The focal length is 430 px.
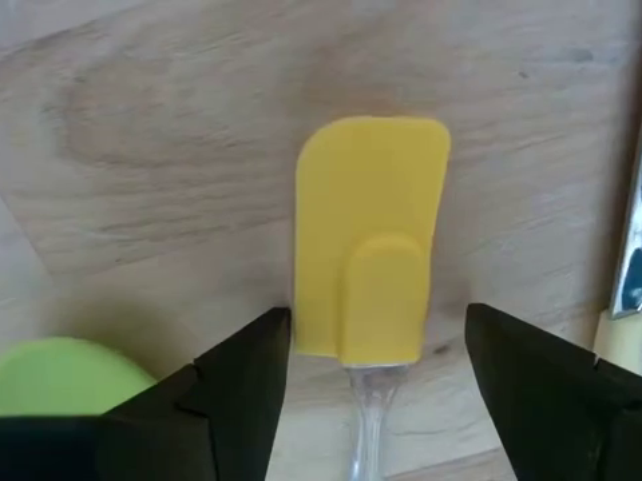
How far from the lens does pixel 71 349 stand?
9.6cm

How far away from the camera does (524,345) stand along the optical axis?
7.8 cm

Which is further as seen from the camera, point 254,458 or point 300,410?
point 300,410

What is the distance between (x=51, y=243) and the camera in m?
0.095

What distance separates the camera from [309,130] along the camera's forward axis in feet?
0.280

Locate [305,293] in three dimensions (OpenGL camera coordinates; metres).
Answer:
(-0.003, -0.011, -0.093)

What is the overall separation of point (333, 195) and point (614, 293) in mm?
72

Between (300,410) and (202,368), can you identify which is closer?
(202,368)

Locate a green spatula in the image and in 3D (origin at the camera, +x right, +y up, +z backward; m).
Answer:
[63,378], at (-0.058, -0.031, -0.098)

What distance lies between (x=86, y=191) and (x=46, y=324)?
0.036 m

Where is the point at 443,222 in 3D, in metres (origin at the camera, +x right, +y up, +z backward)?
(0.027, 0.004, -0.095)

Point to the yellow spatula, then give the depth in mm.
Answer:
(372,241), 88 mm

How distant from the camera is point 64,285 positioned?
99 millimetres

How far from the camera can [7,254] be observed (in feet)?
0.312

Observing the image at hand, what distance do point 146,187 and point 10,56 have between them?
32 mm

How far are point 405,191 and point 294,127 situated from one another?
25 mm

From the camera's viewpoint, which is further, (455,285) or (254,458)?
(455,285)

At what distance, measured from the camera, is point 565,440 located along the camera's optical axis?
0.066 metres

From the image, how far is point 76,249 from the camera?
0.313ft
